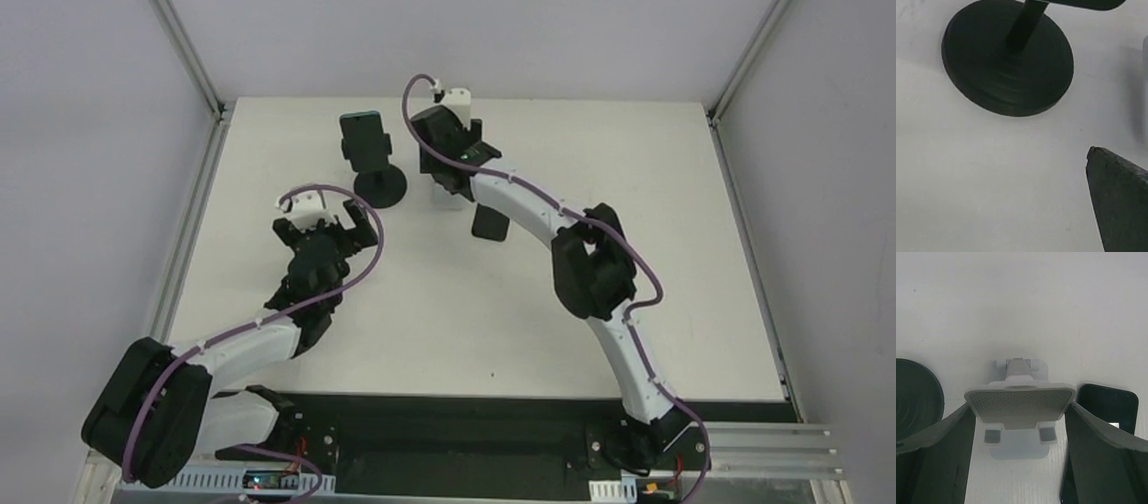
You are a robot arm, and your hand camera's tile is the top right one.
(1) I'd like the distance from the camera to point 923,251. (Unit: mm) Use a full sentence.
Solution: Looking through the camera, point 923,251 is about 260 mm away.
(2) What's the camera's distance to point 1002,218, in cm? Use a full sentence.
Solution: Point 1002,218 lies at roughly 29 cm from the camera.
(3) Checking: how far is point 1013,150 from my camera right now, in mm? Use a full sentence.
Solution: The distance from the camera to point 1013,150 is 316 mm.
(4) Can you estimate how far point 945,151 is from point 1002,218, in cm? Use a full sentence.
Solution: The straight-line distance between point 1002,218 and point 945,151 is 6 cm.
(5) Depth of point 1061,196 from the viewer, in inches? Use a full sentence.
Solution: From the lens, point 1061,196 is about 12 in away.
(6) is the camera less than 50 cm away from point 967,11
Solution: yes
